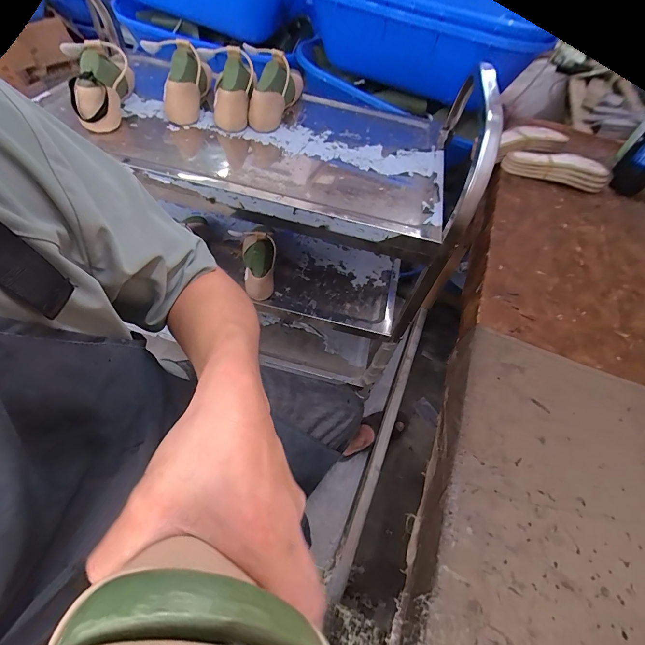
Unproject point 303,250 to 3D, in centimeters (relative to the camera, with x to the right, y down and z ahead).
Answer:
(-5.3, -20.0, 92.5)

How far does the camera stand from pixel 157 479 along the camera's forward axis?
0.528 feet

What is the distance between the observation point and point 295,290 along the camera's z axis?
0.829 meters

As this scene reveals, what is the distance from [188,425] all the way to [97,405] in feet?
0.370

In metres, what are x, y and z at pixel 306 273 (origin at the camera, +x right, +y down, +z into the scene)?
(-0.041, -0.124, 0.858)

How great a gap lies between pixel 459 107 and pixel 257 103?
1.419 ft

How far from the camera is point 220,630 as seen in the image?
82 mm

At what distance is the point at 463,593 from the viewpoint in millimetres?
303

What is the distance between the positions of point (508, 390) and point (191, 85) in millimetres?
768

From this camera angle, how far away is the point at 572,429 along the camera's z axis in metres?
0.405

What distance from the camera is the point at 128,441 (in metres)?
0.279

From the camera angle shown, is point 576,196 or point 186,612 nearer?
point 186,612

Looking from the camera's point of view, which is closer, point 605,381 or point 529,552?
point 529,552

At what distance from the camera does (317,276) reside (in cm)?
85.5

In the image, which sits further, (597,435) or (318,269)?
(318,269)

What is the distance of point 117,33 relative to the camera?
2.528 ft

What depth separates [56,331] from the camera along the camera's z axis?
0.676 feet

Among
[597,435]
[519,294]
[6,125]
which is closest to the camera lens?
[6,125]

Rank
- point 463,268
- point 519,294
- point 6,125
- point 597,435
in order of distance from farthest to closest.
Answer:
point 463,268, point 519,294, point 597,435, point 6,125

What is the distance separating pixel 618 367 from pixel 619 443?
11.9 centimetres

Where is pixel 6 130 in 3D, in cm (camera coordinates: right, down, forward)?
(-17.5, -10.7, 18.6)

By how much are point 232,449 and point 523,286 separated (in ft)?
1.780

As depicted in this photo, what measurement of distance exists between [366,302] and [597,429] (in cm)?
49.7
